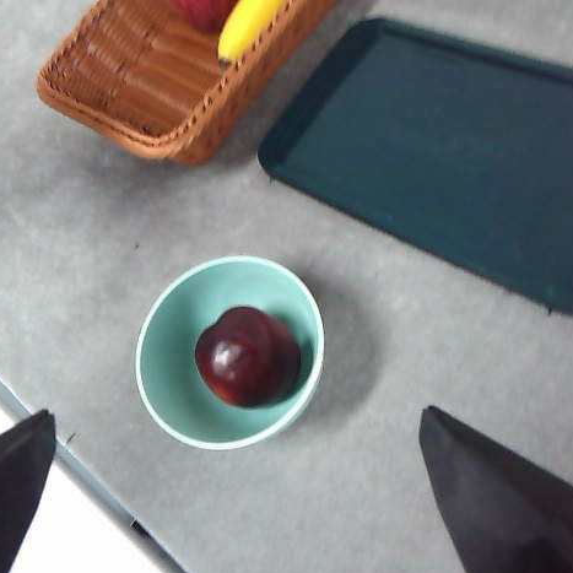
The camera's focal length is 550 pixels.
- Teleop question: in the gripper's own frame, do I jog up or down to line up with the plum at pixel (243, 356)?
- You'd move down.
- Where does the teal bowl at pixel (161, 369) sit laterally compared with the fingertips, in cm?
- Should be 5.2 cm to the left.
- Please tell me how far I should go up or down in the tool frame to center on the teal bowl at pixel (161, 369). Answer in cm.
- Shift 10.9 cm down.
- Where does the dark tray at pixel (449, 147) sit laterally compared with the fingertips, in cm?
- Should be 14.7 cm to the right.
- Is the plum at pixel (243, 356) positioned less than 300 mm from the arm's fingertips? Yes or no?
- Yes
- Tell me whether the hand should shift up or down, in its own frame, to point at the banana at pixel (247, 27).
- Move up.
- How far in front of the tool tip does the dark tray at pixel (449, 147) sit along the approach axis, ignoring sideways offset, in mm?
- 293 mm ahead.
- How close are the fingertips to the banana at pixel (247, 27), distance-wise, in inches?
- 15.5 in from the fingertips.
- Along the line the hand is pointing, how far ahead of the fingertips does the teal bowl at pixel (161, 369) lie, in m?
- About 0.221 m, forward only.
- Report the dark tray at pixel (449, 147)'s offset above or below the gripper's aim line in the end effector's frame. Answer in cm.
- Shift 2.6 cm up.
